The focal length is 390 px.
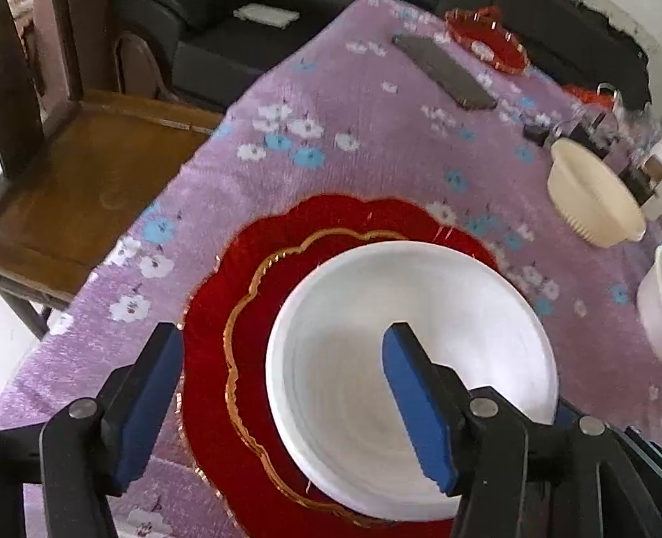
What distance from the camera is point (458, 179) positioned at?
1.108ft

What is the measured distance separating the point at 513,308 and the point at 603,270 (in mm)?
267

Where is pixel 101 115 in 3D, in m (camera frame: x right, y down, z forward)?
(-0.429, -0.283, 0.603)

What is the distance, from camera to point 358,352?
7.32 inches

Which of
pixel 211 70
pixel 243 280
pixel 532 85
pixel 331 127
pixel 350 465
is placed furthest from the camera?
pixel 211 70

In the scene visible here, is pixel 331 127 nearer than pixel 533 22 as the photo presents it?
Yes

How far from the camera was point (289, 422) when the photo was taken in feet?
0.449

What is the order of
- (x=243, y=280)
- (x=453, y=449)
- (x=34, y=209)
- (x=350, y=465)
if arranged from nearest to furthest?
(x=453, y=449)
(x=350, y=465)
(x=243, y=280)
(x=34, y=209)

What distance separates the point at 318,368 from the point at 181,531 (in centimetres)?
10.2

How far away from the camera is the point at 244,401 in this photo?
0.525 feet

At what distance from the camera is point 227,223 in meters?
0.231

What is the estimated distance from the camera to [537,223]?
0.345m

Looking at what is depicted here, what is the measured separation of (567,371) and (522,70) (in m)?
0.495

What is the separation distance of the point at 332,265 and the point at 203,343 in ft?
0.224

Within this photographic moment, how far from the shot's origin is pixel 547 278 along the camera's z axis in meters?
0.311

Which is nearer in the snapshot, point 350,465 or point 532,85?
point 350,465

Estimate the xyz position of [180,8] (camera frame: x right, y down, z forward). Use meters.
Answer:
(-0.420, -0.749, 0.887)

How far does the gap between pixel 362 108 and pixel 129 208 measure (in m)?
0.392

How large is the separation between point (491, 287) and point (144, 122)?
2.195ft

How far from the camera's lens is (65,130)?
56.2 centimetres

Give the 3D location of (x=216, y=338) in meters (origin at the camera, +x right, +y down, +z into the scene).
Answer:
(-0.049, 0.031, 0.163)

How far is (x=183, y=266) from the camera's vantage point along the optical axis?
20.8 cm

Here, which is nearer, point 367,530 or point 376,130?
point 367,530
